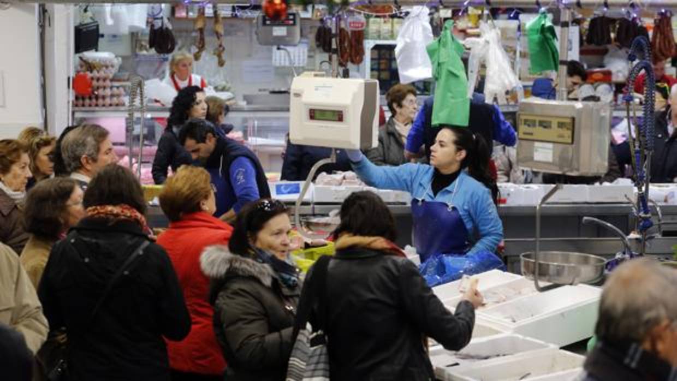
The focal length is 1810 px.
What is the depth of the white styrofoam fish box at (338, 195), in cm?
1174.8
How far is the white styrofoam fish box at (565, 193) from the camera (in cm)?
1223.9
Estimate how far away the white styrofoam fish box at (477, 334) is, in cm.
752.0
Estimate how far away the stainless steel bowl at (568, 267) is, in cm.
759.2
